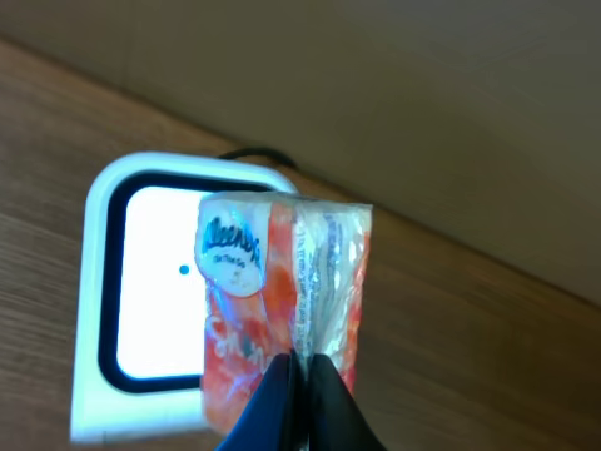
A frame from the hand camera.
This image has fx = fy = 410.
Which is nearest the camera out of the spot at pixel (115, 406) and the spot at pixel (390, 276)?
the spot at pixel (115, 406)

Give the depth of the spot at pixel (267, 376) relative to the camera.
0.080 m

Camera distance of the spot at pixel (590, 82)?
0.181 m

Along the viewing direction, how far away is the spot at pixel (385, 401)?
0.271 m

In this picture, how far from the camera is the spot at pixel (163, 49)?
0.222 m

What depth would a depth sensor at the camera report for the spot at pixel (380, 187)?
0.300 m

